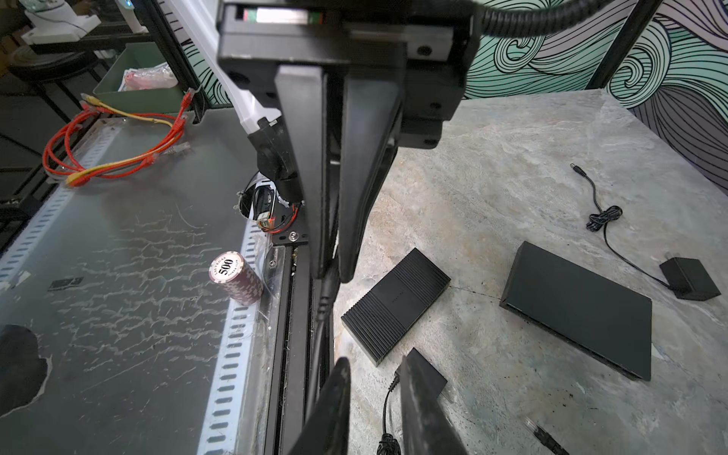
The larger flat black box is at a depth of 32 cm.
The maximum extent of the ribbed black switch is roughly 14 cm.
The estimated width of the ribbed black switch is 7 cm.
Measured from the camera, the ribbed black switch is 33 cm away.
